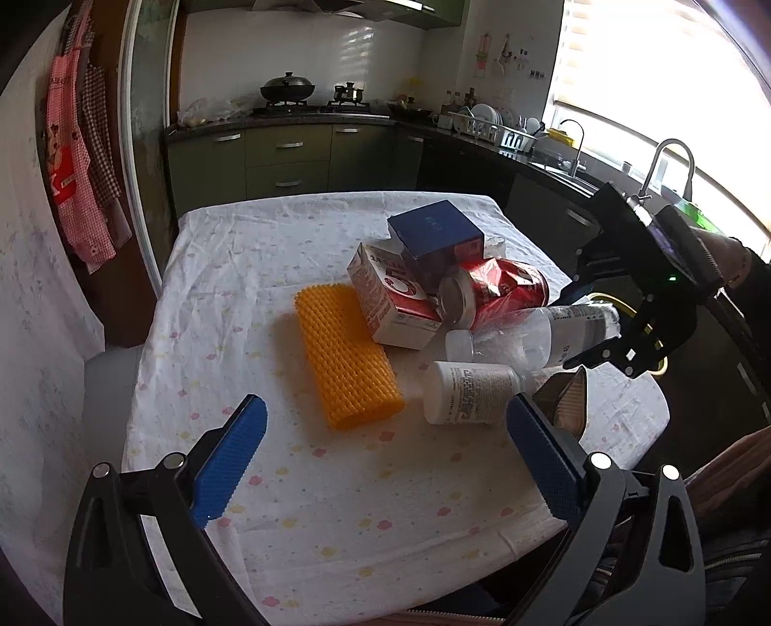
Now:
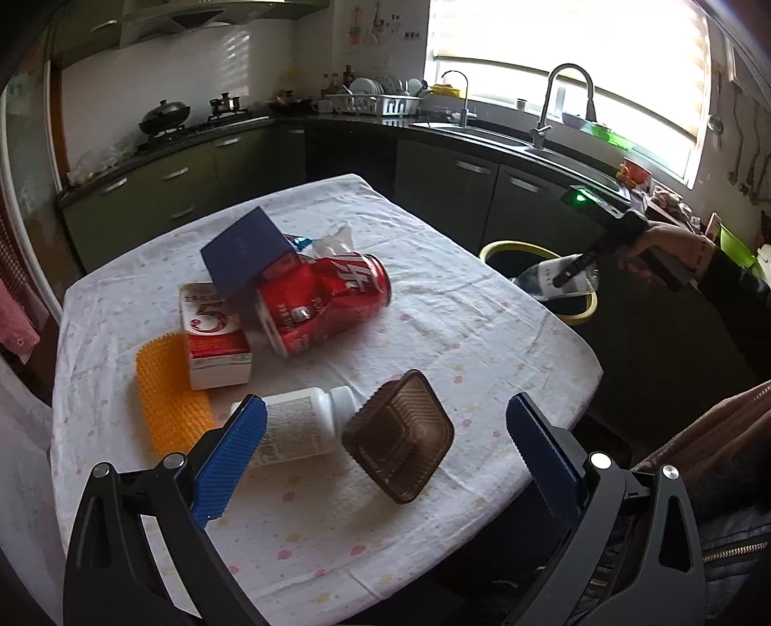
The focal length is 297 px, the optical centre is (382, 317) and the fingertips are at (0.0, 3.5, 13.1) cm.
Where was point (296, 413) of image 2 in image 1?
[499, 380]
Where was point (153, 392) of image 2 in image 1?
[327, 333]
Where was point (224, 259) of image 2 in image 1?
[417, 232]
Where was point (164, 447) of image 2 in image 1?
[338, 388]
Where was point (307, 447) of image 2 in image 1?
[498, 413]
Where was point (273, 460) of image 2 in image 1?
[465, 419]
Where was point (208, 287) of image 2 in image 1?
[387, 254]
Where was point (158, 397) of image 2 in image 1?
[334, 339]
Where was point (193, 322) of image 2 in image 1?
[387, 280]
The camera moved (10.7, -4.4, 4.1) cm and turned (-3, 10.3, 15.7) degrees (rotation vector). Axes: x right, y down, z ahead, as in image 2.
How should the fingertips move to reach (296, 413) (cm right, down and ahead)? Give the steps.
Same point in image 1: (499, 380)
Lens distortion: too large to triangulate
Depth by eye ≈ 17.2 cm
Right of the camera ≈ -5.3 cm
Down from the camera ≈ 6.0 cm
From the fingertips = (right, down, depth) − fingertips = (-5.3, 6.0, 17.2) − (0.0, 3.5, 13.1) = (-5.3, 2.5, 4.1) cm
Between the fingers? no
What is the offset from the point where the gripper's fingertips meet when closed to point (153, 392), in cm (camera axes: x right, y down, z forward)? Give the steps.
Same point in image 1: (327, 333)
Lens distortion: too large to triangulate
Depth by eye ≈ 18.7 cm
Right of the camera ≈ -19.0 cm
Down from the camera ≈ 6.2 cm
From the fingertips = (right, down, depth) − fingertips = (-19.0, 6.2, 18.7) − (0.0, 3.5, 13.1) = (-19.0, 2.7, 5.6) cm
Between the fingers? no
